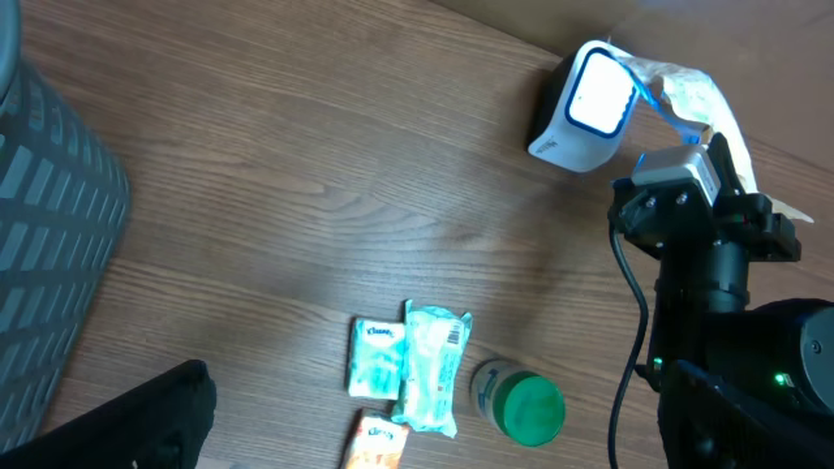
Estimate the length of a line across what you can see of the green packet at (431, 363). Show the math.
True size ≈ 12.4 cm
Edge pixels: (422, 430), (439, 308)
Size in pixels = √((439 - 422)² + (430 - 308)²) = 123 px
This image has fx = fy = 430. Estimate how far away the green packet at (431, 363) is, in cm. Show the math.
Distance from the camera = focal length × true size / size in pixels = 430 × 12.4 / 123 = 43.3 cm
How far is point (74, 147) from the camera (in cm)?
27.0
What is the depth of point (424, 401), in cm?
42.0
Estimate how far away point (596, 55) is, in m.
0.452
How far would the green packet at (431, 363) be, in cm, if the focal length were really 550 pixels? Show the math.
Distance from the camera = focal length × true size / size in pixels = 550 × 12.4 / 123 = 55.4 cm
